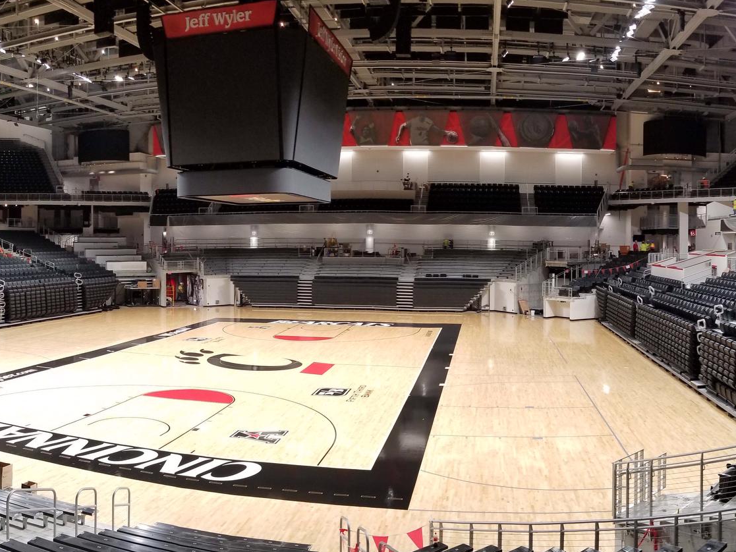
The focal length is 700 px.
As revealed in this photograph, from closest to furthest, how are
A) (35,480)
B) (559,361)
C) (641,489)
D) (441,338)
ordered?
(641,489)
(35,480)
(559,361)
(441,338)

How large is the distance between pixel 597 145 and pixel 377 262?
12.2 meters

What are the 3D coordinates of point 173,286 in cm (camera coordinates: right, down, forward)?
(-1007, 56, 3562)

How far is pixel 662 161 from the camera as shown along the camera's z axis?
3515 centimetres

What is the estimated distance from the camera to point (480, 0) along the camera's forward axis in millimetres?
16923

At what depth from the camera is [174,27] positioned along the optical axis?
503 inches

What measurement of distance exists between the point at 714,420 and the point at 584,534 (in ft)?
21.1

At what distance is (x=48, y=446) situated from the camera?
11512 mm

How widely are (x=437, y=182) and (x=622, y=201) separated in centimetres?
924

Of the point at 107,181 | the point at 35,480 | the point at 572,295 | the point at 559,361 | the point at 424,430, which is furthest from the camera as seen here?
the point at 107,181

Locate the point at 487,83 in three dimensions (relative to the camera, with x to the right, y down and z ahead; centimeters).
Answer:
(479, -776, 2891)

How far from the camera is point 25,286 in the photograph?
28.8m

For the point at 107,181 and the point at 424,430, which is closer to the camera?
the point at 424,430

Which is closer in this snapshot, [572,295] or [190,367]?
[190,367]

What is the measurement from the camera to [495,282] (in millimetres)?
34031

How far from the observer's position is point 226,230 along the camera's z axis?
3900 centimetres

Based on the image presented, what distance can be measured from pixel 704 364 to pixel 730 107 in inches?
802

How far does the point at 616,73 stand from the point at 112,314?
23.3 m

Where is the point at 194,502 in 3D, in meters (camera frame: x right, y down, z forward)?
(-2.39, 3.10, 9.36)

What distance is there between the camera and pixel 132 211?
40463 millimetres

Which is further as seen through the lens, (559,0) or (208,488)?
(559,0)

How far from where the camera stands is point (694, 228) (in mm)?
35149

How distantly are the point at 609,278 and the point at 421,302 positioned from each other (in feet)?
28.7
